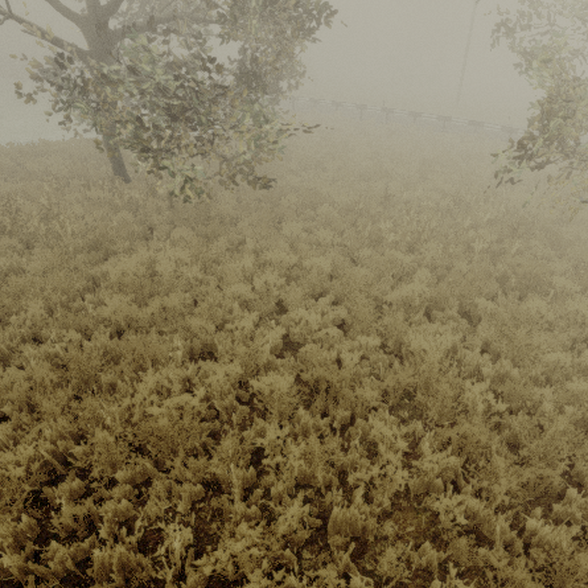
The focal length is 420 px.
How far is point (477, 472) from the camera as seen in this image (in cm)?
419

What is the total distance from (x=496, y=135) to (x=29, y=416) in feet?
88.0

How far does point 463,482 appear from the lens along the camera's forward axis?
4.18 meters

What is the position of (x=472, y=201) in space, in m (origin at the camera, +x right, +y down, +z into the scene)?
(5.09, -2.59, 11.78)

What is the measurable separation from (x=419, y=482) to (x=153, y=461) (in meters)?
2.90

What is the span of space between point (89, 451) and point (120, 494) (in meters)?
0.81

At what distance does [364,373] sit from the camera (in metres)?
5.90

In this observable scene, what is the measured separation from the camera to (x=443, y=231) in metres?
10.5

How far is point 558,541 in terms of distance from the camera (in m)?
3.45

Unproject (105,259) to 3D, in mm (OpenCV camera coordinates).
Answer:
(-4013, -681, 9801)

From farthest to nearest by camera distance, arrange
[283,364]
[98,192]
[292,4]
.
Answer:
[98,192] > [292,4] > [283,364]

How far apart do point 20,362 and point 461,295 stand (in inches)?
278

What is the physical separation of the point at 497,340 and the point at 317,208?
23.0 ft

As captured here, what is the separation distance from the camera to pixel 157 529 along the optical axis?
412 centimetres

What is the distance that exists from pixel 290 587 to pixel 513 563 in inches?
81.6

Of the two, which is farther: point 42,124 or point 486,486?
point 42,124

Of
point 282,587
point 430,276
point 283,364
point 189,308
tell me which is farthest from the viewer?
point 430,276

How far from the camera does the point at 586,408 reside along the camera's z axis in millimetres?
4880

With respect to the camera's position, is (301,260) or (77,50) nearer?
(301,260)

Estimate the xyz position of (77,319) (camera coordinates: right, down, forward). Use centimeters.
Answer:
(-314, 41, 664)

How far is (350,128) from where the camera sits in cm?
2390

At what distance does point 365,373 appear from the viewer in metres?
5.93

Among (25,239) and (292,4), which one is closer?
(292,4)
